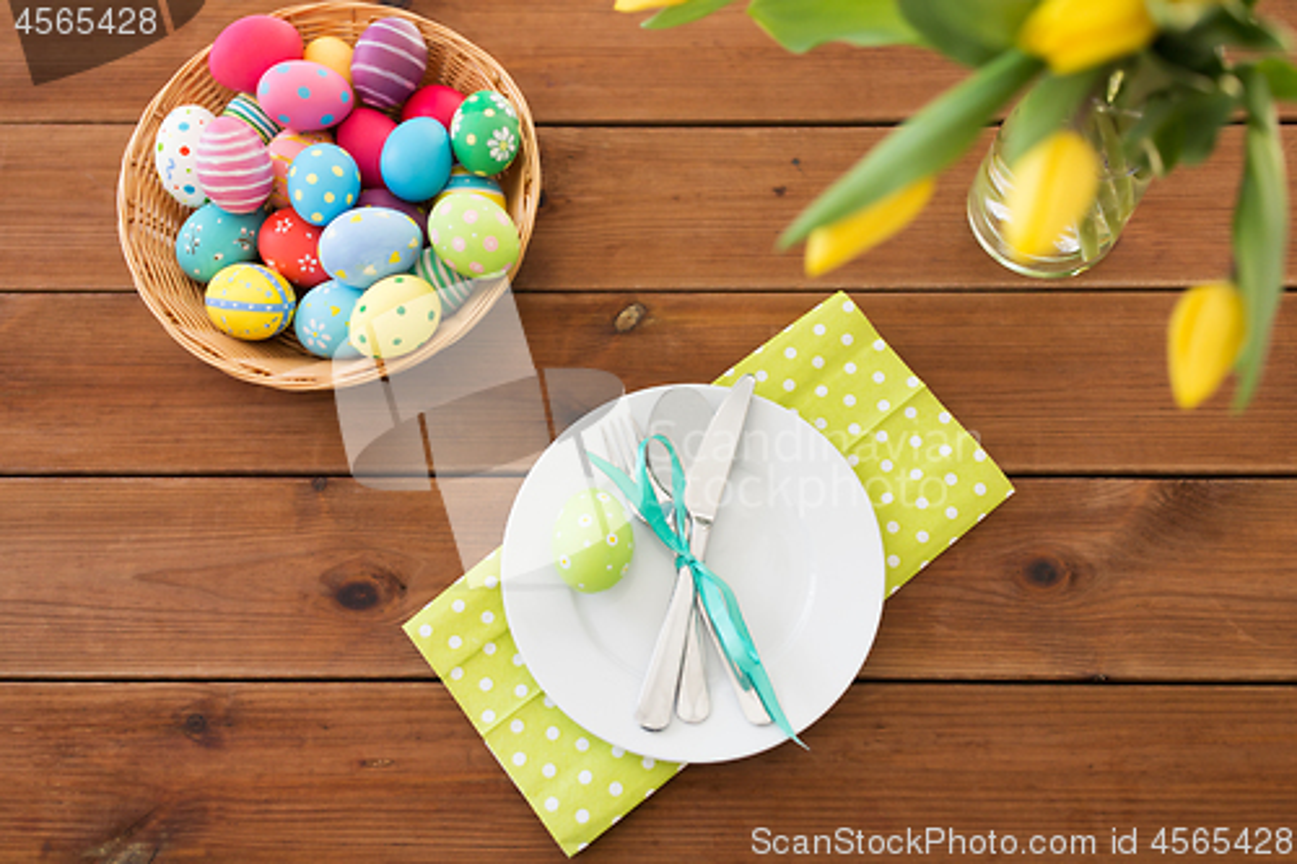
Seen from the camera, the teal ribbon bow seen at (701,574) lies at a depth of 56.2 centimeters.
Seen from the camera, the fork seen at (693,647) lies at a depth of 55.3 centimeters.
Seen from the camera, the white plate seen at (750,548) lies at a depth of 58.3 centimeters.
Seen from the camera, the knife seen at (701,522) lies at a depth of 57.9 centimeters.
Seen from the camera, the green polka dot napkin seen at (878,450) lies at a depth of 61.8 centimeters.
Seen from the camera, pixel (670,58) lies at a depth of 69.4 centimeters.
